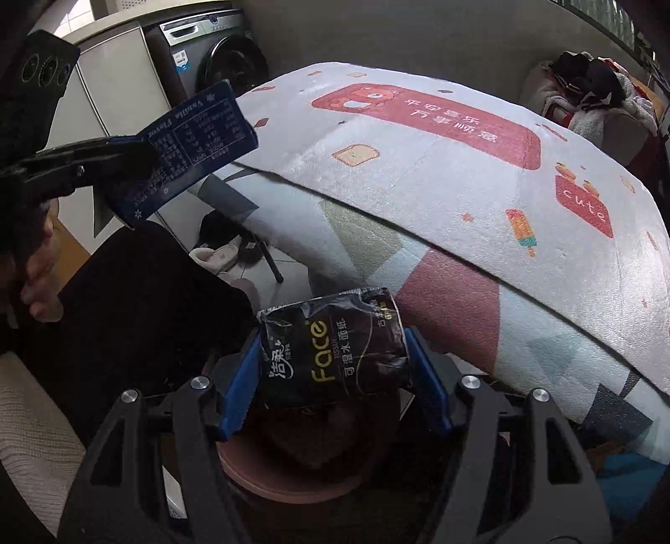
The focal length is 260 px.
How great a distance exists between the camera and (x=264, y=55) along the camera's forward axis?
0.921 meters

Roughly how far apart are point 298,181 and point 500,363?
0.765 feet

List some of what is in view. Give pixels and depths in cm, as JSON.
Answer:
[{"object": "black tissue pack", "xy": [331, 347], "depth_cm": 10.4}, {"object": "bench", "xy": [461, 176], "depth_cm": 22.5}]

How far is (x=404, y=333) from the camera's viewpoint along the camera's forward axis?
0.353 feet

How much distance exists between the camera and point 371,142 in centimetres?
27.4

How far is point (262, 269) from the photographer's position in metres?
0.814

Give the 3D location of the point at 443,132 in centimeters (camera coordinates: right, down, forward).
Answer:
(14.1, -17.7, 28.1)

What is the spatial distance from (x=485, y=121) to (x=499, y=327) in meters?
0.340

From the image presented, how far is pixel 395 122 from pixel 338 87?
0.224 m

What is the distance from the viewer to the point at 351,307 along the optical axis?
0.379 feet

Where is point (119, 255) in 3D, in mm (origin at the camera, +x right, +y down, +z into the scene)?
(-251, -15, 221)

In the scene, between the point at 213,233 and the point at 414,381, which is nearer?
the point at 414,381

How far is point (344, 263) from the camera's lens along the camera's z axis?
0.190 metres

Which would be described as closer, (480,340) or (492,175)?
(480,340)

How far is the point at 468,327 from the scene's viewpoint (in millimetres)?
148

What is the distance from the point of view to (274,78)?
103.5 centimetres

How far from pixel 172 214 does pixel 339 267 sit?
807mm

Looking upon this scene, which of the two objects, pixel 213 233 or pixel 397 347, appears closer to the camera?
pixel 397 347
